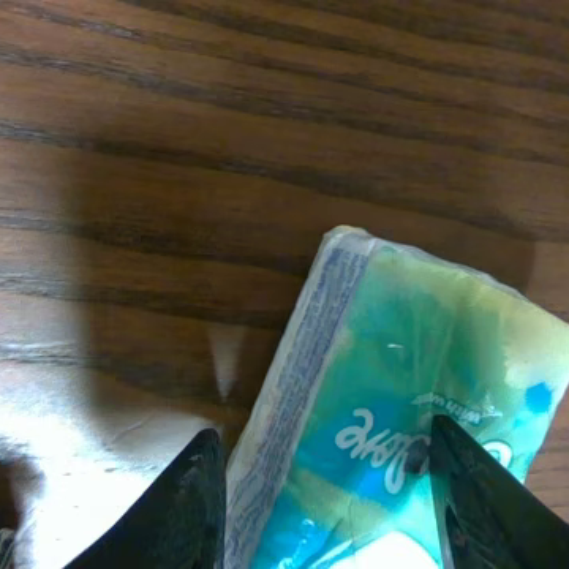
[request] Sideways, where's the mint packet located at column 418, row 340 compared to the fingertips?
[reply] Close to 17 millimeters right.
